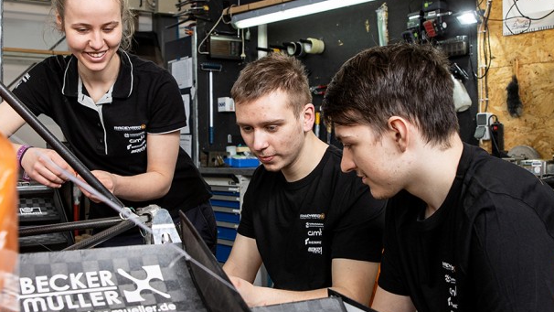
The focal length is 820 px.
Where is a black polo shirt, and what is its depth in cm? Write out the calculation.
Position in the image: (115, 123)
Endpoints: (37, 66), (210, 194)
Apparent span = √((210 - 37)² + (194 - 66)²) = 215 px
Actual span ≈ 60.0 cm
Distance = focal length · actual span / apparent span = 820 · 60.0 / 215 = 228.8 cm
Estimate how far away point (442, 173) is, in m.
1.732
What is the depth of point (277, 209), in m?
2.374
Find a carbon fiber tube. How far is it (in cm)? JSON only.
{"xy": [34, 122], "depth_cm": 181.2}
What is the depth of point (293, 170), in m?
2.327
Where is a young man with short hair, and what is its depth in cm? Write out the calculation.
Position in the image: (297, 197)
Endpoints: (264, 58), (323, 295)
Apparent span = √((323 - 264)² + (295 - 58)²) = 244 px
Actual span ≈ 67.9 cm
Distance = focal length · actual span / apparent span = 820 · 67.9 / 244 = 228.2 cm
